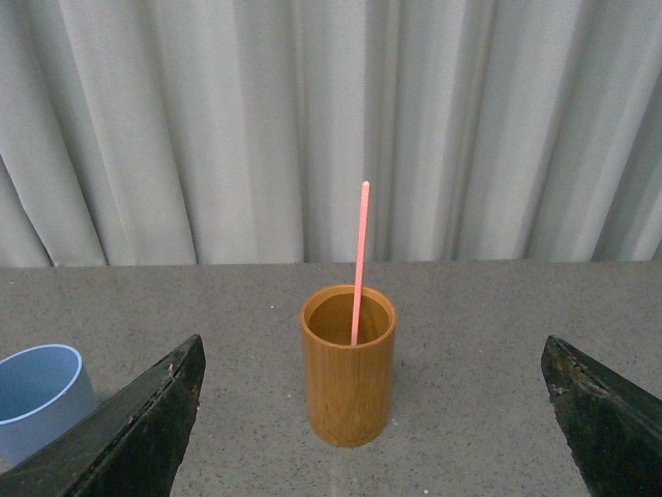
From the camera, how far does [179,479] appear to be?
1.151ft

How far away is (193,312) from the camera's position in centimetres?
54.4

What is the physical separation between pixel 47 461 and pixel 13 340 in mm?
567

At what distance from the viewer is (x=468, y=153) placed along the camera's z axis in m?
0.617

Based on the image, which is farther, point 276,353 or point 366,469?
point 276,353

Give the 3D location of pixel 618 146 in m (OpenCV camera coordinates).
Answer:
(0.404, -0.151, 0.575)

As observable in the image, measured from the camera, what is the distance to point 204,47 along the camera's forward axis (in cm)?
49.4

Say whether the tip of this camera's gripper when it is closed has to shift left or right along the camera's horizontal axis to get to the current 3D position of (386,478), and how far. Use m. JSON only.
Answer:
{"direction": "right", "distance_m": 0.039}

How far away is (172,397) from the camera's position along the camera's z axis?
0.267 feet

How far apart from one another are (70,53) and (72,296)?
31.9 cm

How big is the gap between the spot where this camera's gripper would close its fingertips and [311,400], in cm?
28.8

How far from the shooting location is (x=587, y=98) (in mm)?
573

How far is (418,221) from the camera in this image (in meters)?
0.641

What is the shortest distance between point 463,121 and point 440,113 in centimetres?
4.3

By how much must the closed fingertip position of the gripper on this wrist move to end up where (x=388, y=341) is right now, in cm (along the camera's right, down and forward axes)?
(3.7, 4.6, 22.4)

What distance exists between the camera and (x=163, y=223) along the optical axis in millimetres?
605

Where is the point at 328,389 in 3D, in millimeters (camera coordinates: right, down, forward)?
(-2, 112, 339)

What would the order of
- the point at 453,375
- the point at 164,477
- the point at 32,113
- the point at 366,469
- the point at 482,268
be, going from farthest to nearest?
the point at 482,268 > the point at 32,113 > the point at 453,375 > the point at 366,469 > the point at 164,477

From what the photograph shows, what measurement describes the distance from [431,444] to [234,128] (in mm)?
433

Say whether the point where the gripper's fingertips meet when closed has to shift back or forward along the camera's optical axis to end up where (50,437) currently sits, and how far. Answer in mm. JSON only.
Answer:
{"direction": "forward", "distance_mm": 210}

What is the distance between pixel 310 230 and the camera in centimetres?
65.9

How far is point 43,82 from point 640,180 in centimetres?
84.7

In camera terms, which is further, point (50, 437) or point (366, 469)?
point (366, 469)

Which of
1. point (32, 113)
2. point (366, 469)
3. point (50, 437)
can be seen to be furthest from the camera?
point (32, 113)

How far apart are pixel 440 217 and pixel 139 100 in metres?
0.443

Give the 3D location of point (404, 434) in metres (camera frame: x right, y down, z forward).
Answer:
(0.070, 0.171, 0.387)

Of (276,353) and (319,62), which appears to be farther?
(319,62)
